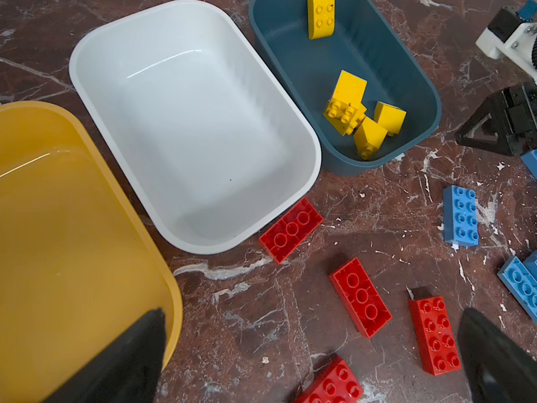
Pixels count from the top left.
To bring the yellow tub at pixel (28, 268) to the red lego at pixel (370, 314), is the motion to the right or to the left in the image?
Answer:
Right
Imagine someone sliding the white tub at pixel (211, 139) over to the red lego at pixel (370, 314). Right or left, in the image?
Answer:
Right
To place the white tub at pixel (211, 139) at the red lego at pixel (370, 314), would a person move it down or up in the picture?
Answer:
Down
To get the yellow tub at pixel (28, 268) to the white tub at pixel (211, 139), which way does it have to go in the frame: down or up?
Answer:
Up
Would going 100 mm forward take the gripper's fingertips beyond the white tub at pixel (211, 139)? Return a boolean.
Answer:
False
